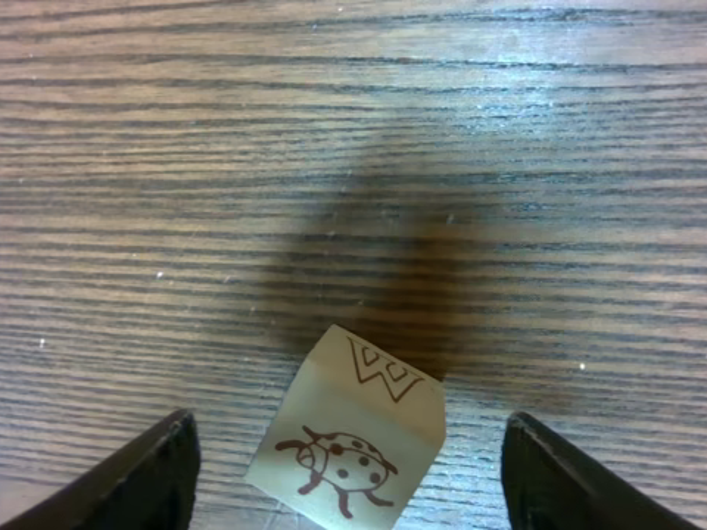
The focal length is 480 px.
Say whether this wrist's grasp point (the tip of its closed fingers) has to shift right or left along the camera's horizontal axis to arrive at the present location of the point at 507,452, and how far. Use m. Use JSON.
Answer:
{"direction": "right", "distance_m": 0.031}

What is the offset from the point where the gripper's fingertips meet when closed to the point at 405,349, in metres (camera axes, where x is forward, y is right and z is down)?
(0.022, 0.014, -0.014)

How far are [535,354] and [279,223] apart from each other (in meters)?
0.069

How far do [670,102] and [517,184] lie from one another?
0.114ft

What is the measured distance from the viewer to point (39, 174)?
126 millimetres

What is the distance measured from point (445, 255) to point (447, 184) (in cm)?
1.6

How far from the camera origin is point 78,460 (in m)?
0.137

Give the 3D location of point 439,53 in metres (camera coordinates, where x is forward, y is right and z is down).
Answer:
(0.106, 0.019, -0.047)

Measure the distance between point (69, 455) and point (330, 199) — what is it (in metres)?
0.108

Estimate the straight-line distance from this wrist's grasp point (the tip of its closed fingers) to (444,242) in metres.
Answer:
0.049

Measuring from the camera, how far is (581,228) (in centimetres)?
10.6

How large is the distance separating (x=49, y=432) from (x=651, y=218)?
0.552 ft

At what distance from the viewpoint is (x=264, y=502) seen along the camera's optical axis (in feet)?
0.425

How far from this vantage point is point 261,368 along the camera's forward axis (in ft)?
0.406

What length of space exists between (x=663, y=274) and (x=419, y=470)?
0.225 feet

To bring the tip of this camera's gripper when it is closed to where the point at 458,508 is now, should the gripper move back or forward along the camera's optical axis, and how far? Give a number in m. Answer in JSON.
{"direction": "forward", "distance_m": 0.026}

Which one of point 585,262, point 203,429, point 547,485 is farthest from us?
point 203,429

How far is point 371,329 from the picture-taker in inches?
4.62

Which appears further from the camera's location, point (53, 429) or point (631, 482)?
point (53, 429)

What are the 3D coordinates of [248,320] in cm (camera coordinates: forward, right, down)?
(12.2, -2.7, 1.4)

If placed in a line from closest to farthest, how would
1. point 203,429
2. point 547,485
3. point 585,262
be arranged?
point 547,485, point 585,262, point 203,429

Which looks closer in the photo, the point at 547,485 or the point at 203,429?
the point at 547,485

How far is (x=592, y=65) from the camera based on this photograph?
3.99 inches

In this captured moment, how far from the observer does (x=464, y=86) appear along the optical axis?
10.6 cm

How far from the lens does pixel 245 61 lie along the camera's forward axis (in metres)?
0.113

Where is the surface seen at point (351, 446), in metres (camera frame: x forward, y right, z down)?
(0.089, 0.000, 0.034)

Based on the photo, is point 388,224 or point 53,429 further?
point 53,429
